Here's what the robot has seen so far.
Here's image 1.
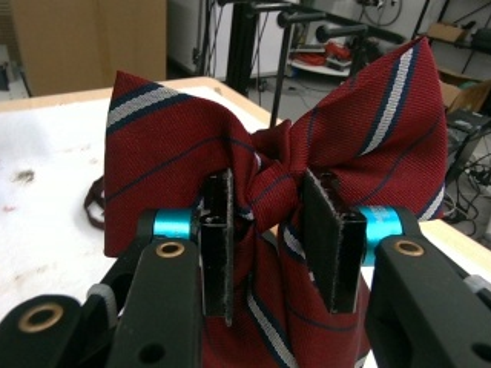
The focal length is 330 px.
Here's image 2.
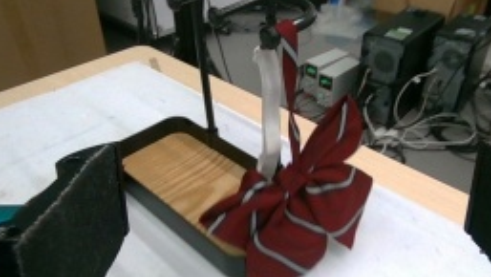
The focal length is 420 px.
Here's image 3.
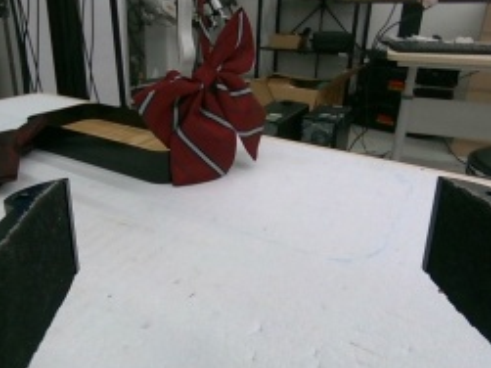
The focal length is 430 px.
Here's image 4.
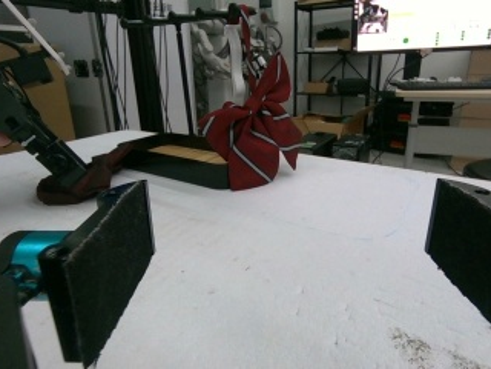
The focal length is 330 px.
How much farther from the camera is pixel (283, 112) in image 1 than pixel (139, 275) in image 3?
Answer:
1967 mm
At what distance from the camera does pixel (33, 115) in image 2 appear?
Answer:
532 mm
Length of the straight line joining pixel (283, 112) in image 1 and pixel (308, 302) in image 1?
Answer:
2188 mm
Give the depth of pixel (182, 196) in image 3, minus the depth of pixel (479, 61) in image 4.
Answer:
-1653 mm
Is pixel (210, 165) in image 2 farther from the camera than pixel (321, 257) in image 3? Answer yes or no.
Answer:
yes
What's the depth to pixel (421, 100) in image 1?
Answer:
92 mm
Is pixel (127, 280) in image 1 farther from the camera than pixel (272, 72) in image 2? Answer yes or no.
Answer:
no
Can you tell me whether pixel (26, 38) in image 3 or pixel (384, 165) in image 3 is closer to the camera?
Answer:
pixel (384, 165) in image 3
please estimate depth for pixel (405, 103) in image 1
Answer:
92 mm
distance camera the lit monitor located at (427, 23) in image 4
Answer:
1458 mm
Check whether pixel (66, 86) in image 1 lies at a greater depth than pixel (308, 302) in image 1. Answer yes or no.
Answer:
yes
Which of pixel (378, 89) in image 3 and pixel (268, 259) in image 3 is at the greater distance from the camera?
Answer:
pixel (378, 89) in image 3
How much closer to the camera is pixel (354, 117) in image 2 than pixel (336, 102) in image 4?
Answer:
2940 mm
